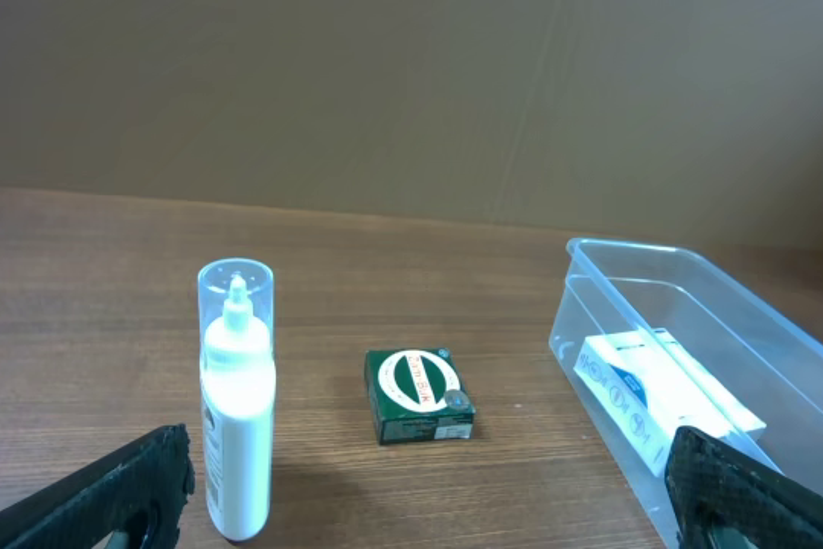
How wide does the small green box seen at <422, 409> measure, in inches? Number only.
2.5
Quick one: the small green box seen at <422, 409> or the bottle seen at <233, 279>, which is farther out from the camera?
small green box
